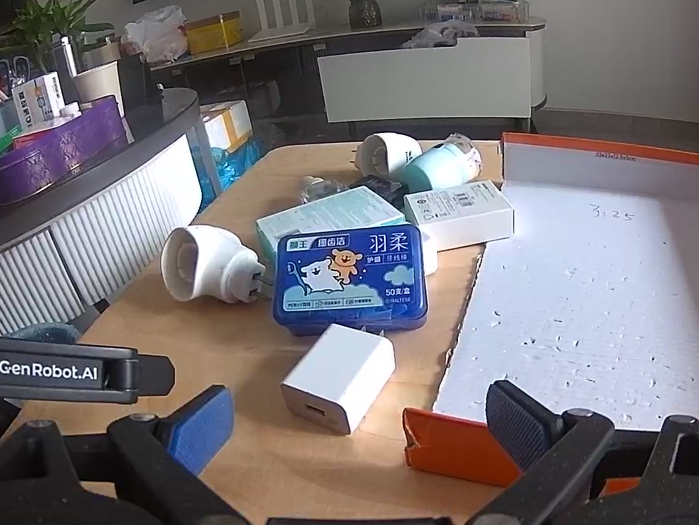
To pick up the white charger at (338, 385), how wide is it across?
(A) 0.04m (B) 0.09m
A
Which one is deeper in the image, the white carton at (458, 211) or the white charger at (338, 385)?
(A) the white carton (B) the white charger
A
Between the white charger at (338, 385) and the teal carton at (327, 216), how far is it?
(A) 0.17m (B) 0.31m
A
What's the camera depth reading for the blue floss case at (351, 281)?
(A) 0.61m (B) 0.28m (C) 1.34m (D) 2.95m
B
